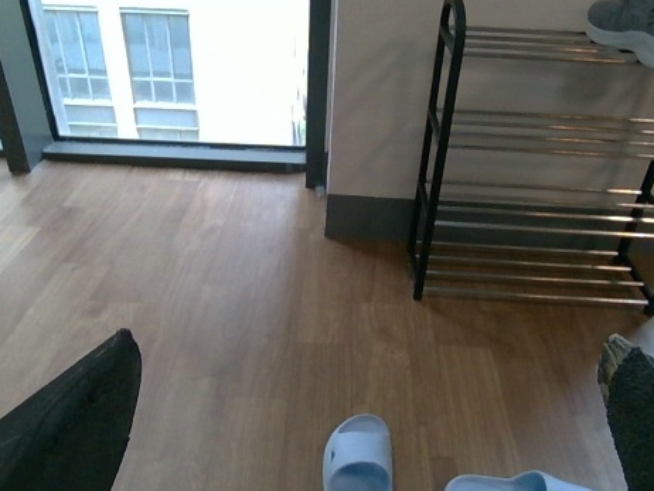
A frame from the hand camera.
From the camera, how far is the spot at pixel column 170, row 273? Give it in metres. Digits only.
1.079
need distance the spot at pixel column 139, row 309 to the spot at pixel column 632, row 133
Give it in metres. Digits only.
0.948
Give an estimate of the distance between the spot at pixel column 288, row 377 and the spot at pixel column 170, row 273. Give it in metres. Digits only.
0.355
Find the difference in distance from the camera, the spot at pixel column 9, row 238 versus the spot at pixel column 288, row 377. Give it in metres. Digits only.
0.315
